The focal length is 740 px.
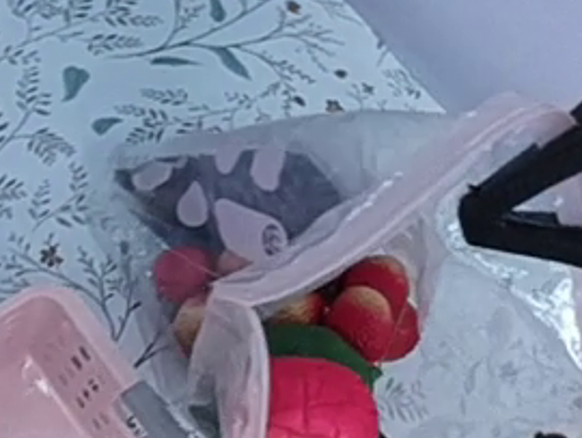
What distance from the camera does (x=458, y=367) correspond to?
520 millimetres

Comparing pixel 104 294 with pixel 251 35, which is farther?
pixel 251 35

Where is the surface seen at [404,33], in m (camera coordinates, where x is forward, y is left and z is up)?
(0.695, -0.112, 0.179)

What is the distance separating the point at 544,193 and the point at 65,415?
10.92 inches

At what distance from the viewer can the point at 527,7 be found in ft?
1.981

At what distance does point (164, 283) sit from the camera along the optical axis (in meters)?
0.438

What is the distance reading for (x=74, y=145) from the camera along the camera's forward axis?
0.464 metres

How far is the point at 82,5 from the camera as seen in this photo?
517 millimetres

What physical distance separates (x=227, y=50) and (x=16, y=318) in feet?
0.989

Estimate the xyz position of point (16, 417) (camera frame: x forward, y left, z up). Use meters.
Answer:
(0.370, 0.146, -0.111)

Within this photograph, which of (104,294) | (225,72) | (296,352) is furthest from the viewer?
(225,72)

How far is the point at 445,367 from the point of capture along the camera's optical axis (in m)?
0.515

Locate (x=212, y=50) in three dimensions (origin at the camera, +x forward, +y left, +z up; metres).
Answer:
(0.552, 0.060, 0.129)

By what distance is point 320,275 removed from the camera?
0.211 metres

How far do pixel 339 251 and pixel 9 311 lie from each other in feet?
0.592

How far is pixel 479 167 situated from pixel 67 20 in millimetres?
373

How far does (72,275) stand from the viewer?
42.6 centimetres

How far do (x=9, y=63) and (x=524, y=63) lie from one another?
1.443 feet

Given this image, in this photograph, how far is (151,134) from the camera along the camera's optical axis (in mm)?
494

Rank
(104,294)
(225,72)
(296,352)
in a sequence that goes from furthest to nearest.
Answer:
(225,72)
(104,294)
(296,352)

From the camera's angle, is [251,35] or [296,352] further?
[251,35]

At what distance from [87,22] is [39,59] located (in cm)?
5.3
